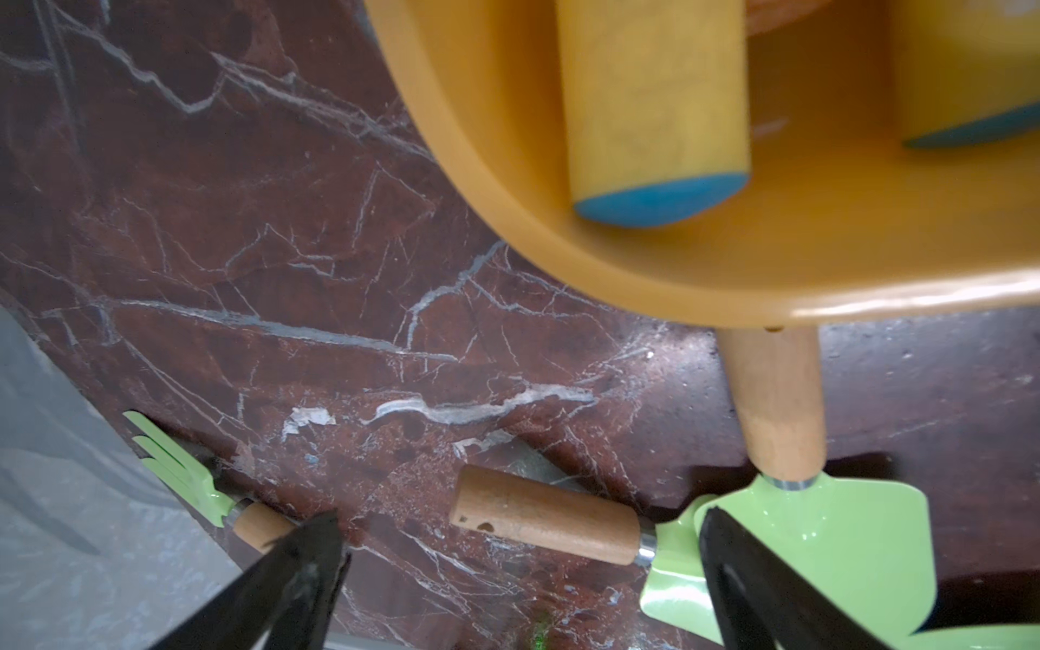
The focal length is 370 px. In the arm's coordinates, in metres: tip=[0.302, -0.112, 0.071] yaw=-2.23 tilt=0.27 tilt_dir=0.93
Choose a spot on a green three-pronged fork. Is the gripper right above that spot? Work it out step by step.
Green three-pronged fork: pixel (180, 470)
Going straight down, the gripper lands at: (559, 383)
Error right in the picture ≈ -0.276 m
Error up in the picture ≈ -0.124 m
Picture right, in the arm's axes = (cos(yaw), sin(yaw)) = (cos(-2.23), sin(-2.23)) = (-0.612, -0.790)
Picture up, in the arm's axes = (-sin(yaw), cos(yaw)) = (0.790, -0.612)
Move = error right · picture right + error up · picture up = -0.276 · (-0.612, -0.790) + (-0.124) · (0.790, -0.612) = (0.071, 0.294) m
New position = tip + move = (0.302, -0.112) + (0.071, 0.294) = (0.373, 0.182) m
Distance to move = √(0.071² + 0.294²) = 0.302 m
Lined up (within 0.02 m)? 0.302 ≥ 0.02, so no
